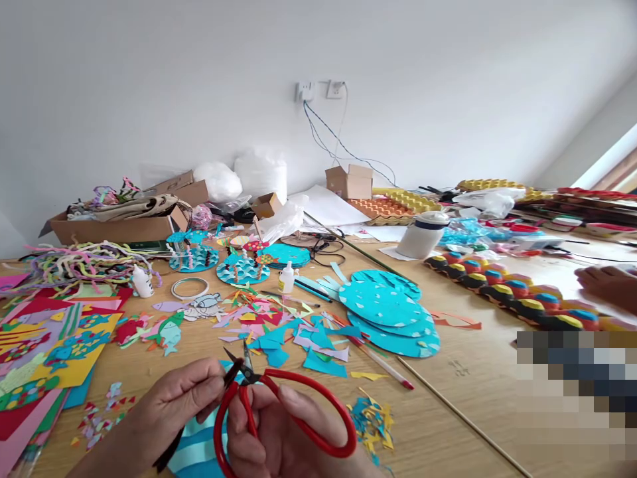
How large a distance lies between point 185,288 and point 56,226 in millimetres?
427

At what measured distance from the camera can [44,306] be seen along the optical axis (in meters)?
0.269

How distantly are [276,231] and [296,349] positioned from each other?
45.5 cm

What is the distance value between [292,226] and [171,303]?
1.662 feet

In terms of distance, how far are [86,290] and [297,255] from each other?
1.845 feet

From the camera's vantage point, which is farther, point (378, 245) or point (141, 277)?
point (378, 245)

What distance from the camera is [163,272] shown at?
472 mm

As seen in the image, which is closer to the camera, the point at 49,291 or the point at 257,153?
the point at 49,291

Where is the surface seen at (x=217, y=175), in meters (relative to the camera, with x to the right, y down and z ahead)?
(-0.431, -0.384, 0.838)

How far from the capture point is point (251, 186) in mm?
966

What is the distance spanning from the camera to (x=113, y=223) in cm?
41.9

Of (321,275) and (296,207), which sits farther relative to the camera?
(296,207)

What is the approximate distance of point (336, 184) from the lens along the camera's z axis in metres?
1.201

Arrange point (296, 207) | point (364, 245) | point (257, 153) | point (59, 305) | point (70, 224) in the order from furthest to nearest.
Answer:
point (257, 153) > point (364, 245) > point (296, 207) > point (70, 224) > point (59, 305)

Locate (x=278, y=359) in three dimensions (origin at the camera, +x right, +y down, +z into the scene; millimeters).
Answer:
(-64, 263, 344)

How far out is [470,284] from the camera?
673 mm

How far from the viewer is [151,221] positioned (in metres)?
0.469

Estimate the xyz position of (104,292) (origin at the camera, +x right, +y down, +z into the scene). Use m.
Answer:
(-0.485, 0.173, 0.352)

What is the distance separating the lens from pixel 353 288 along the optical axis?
55.4cm

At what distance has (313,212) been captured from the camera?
1.146 meters

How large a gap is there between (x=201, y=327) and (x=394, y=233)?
83.8cm

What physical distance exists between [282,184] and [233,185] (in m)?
0.251

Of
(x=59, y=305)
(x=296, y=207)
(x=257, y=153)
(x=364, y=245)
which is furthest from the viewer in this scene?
(x=257, y=153)
